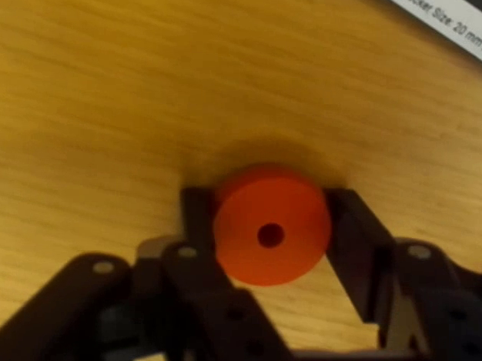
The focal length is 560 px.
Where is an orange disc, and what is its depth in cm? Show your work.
Pixel: (273, 228)
Edges: (272, 166), (272, 285)
Apparent span = 285 − 166 = 119 px
Real span ≈ 3.6 cm
Depth = focal length × real span ÷ apparent span = 560 × 3.6 ÷ 119 = 16.9 cm
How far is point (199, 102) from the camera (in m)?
0.156
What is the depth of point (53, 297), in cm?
10.8
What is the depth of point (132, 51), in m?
0.150
